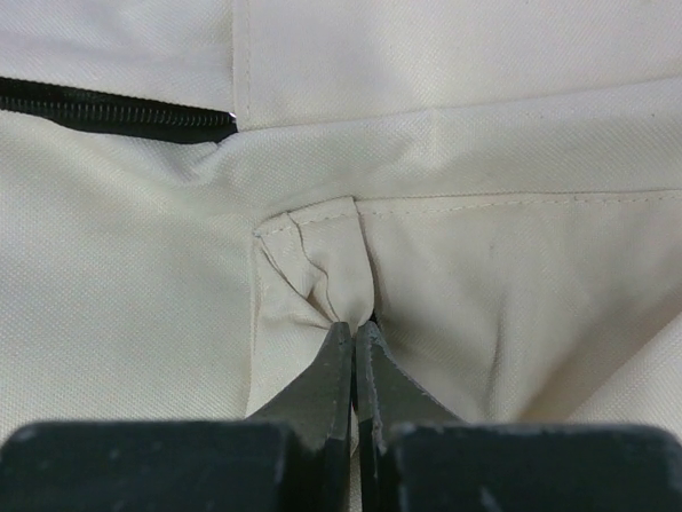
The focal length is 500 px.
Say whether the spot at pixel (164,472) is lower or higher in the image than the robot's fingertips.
Lower.
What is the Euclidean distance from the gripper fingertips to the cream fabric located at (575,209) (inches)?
Roughly 2.9 in.
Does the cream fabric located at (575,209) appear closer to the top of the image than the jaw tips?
Yes.
